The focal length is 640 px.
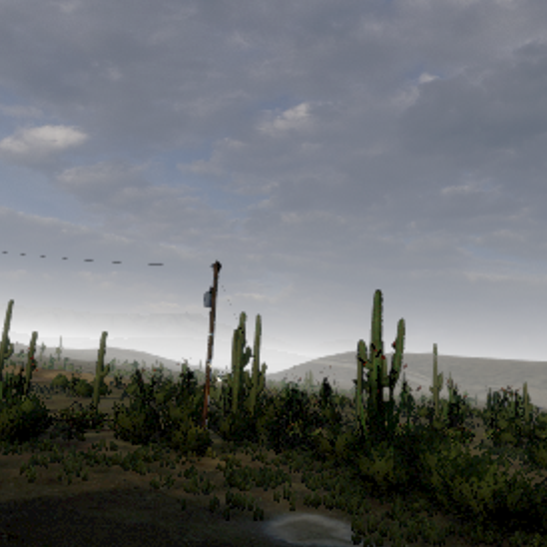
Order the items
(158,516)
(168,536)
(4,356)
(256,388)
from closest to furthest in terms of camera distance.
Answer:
(168,536) → (158,516) → (256,388) → (4,356)

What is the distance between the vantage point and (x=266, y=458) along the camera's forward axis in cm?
2815

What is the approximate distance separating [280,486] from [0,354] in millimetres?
50775

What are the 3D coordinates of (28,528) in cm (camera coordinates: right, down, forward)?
(-519, 513, 1400)

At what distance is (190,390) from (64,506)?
51.9 meters

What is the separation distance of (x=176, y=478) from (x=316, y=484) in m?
4.98

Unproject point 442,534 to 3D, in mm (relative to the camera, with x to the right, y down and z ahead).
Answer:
(4027, 6224, 17964)

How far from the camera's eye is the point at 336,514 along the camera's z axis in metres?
20.4

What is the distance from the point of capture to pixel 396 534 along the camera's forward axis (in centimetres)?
1763

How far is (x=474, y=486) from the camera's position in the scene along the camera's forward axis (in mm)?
18932

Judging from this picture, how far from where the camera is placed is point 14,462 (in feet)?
71.5

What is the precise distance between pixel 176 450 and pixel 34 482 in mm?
8511

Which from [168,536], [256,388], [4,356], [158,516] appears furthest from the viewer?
[4,356]

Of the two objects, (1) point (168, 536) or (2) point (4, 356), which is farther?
(2) point (4, 356)

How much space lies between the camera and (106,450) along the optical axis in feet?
86.0

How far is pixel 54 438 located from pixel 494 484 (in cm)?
1735

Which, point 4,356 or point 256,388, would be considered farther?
point 4,356

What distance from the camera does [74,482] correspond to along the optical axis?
790 inches

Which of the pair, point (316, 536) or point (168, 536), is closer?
point (168, 536)

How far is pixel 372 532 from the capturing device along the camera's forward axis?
18198 millimetres

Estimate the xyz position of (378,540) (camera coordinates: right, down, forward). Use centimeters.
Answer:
(230, 603, 1683)

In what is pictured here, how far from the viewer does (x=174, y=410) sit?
31865mm

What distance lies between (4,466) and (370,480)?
12.1 metres
